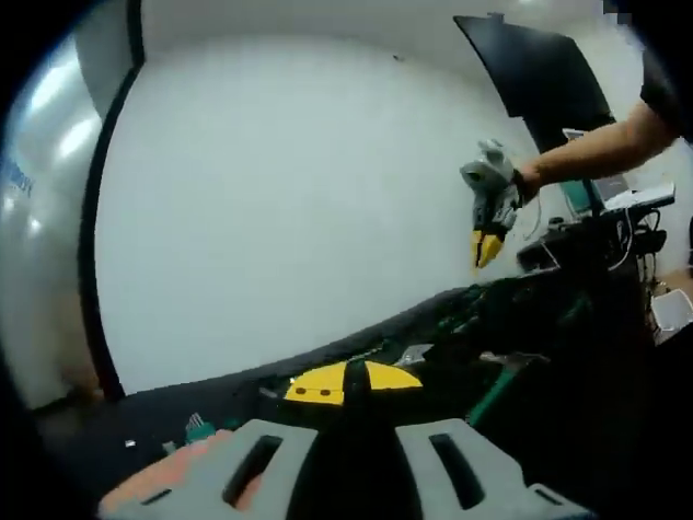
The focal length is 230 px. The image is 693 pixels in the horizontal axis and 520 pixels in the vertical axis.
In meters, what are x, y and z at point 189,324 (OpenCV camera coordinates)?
(-0.424, 0.174, 0.506)

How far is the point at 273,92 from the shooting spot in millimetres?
729

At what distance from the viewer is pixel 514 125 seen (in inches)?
57.28

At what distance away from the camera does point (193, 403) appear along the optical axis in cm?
30.7

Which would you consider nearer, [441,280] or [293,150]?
[293,150]

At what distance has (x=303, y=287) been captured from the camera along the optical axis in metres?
0.651

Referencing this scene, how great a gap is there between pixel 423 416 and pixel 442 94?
1.723 m

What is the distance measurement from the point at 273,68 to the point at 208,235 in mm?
831

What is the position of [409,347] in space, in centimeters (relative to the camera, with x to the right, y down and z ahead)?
(9.2, 12.8, 31.3)

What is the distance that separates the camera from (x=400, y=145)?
902 mm

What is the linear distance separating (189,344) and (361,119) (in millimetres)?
1021

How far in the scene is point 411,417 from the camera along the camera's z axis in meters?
0.061

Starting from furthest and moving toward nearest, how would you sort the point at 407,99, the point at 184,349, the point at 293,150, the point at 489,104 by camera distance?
1. the point at 489,104
2. the point at 407,99
3. the point at 293,150
4. the point at 184,349

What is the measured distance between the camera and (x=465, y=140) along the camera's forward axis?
3.684ft

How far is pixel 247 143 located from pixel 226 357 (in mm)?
664

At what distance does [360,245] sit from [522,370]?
62.9cm

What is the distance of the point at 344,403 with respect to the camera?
2.84 inches

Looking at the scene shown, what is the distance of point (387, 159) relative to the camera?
856 millimetres

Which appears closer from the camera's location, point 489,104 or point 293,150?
point 293,150

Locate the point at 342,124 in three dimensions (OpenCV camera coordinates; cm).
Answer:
(-2.0, -54.0, 81.2)

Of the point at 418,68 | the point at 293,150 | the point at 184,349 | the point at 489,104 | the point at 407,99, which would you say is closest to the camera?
the point at 184,349

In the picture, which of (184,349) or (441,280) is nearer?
(184,349)

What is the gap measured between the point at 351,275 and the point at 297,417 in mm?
651
